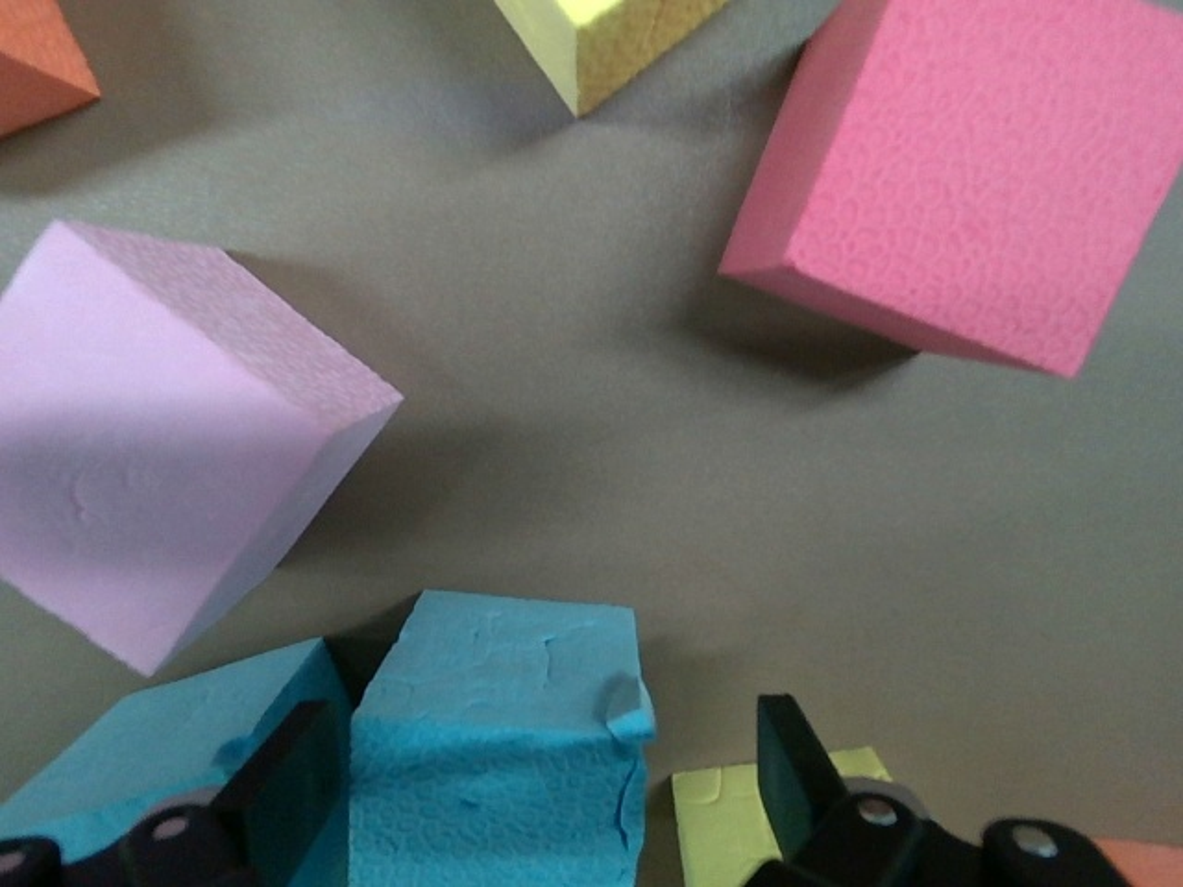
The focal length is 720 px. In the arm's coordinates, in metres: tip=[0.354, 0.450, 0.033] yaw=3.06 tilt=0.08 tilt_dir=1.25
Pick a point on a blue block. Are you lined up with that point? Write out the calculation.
Blue block: at (501, 723)
Going straight down, the gripper lands at: (548, 706)
Error right in the image ≈ -0.007 m
Error up in the image ≈ 0.008 m, ignoring height (the point only appears below the landing spot because of the viewpoint)
Image right, in the arm's axes = (cos(yaw), sin(yaw)) = (cos(3.06), sin(3.06)) = (-0.997, 0.082)
Image up, in the arm's axes = (-sin(yaw), cos(yaw)) = (-0.082, -0.997)
Move = error right * image right + error up * image up = -0.007 * (-0.997, 0.082) + 0.008 * (-0.082, -0.997) = (0.006, -0.009) m
New position = tip + move = (0.354, 0.450) + (0.006, -0.009) = (0.360, 0.441) m
Length of the move = sqrt(0.006^2 + (-0.009)^2) = 0.011 m
Lined up (within 0.02 m)? 0.011 < 0.02, so yes
